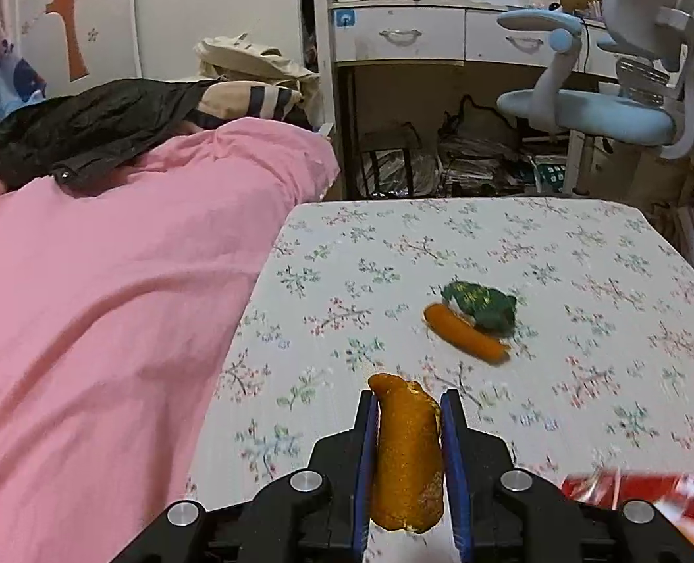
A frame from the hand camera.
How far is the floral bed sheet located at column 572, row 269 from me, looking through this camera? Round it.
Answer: Maybe 15 in.
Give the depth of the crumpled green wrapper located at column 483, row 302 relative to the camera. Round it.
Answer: I'd estimate 12 in.
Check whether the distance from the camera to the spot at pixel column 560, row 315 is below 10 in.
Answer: no
